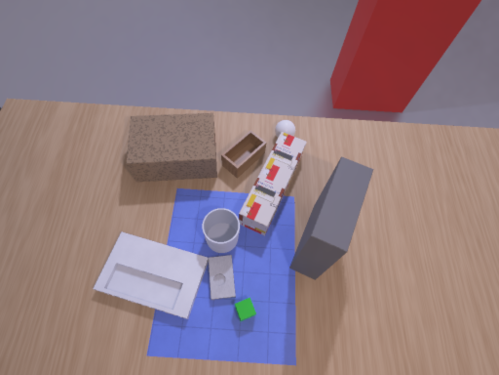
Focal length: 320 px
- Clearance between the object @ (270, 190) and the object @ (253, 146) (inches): 0.7 in
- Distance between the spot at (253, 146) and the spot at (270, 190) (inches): 5.0 in
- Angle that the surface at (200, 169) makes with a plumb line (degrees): 0°
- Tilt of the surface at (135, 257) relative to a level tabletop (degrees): 0°
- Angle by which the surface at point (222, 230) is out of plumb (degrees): 90°
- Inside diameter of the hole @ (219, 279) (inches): 0.7 in
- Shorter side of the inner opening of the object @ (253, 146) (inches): 1.3 in
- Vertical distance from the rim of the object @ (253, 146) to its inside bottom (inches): 1.3 in
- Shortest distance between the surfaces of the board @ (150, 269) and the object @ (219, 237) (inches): 0.6 in
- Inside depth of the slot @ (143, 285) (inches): 0.4 in
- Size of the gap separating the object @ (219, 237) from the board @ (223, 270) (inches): 0.3 in
